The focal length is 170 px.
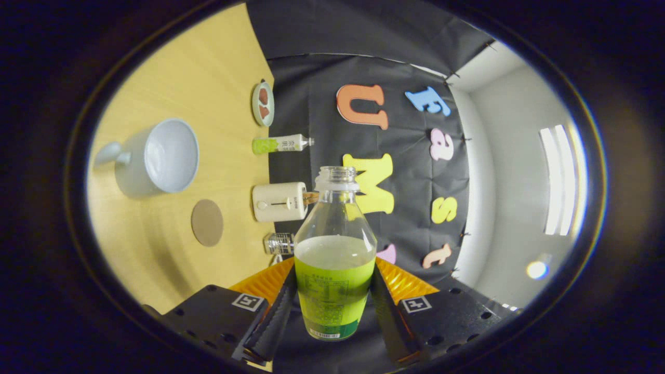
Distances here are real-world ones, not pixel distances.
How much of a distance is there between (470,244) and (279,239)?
1.577m

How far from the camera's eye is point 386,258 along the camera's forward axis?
88.7 centimetres

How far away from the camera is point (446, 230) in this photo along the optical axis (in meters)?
0.973

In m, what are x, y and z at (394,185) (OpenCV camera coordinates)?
(0.305, -0.032, 0.864)

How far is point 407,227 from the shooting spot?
2.979 feet

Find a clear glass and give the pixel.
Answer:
(279,243)

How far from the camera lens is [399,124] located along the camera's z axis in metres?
0.838

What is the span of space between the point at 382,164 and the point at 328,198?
2.562ft

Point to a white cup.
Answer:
[171,155]

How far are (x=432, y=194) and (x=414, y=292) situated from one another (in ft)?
3.251

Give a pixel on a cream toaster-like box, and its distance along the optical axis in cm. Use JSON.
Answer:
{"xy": [279, 202], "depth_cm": 48.7}

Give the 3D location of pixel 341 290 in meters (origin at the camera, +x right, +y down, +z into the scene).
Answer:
(0.003, 0.079, 0.096)

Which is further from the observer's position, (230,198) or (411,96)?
(411,96)

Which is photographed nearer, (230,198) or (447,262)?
(230,198)

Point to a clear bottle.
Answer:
(334, 223)

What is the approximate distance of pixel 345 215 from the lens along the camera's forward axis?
4.39 inches

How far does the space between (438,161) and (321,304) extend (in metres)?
1.098

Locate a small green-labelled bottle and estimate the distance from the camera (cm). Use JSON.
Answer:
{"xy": [282, 144], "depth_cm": 50.4}

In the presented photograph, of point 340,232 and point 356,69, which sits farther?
point 356,69

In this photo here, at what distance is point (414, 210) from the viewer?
90.5cm

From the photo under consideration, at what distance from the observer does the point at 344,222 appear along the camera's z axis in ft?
0.359

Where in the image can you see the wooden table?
(171,67)

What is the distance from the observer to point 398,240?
2.933 ft
